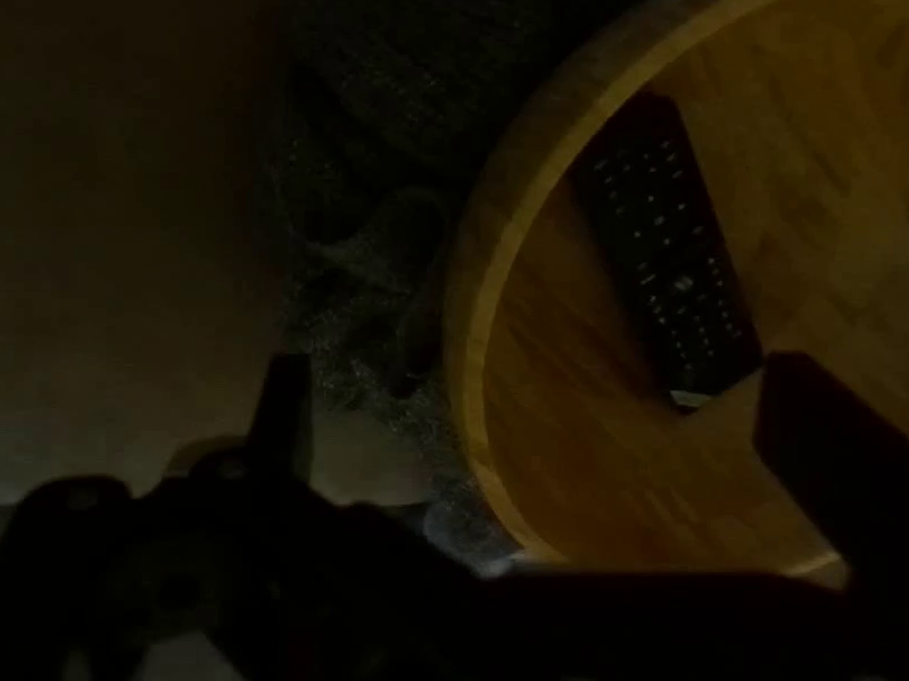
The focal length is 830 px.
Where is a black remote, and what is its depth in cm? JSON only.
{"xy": [638, 184], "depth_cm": 33.9}
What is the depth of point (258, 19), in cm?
40.1
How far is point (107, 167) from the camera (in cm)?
41.2
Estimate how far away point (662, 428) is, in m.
0.370
